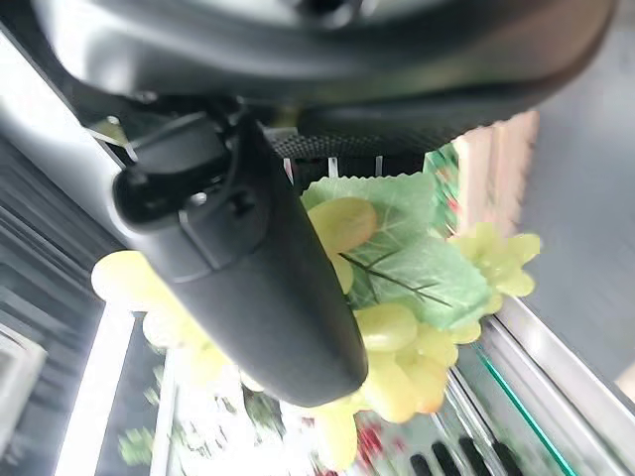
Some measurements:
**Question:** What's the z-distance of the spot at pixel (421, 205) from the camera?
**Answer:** Roughly 106 millimeters

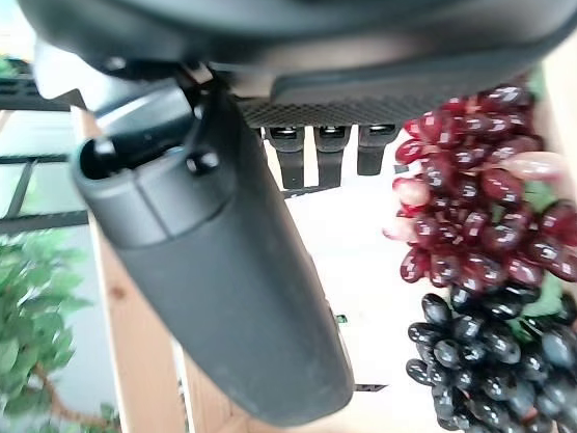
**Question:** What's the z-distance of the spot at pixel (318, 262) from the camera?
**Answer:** Roughly 315 millimeters

